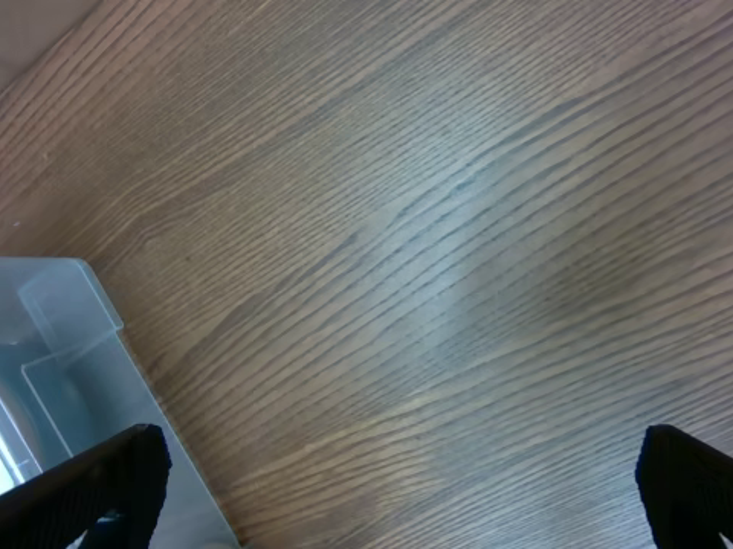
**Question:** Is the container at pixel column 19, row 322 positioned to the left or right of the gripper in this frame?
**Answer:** left

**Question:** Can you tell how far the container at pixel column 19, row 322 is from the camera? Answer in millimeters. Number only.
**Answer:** 362

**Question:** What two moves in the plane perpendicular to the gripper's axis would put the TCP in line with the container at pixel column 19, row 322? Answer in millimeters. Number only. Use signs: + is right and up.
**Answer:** [-280, -113]

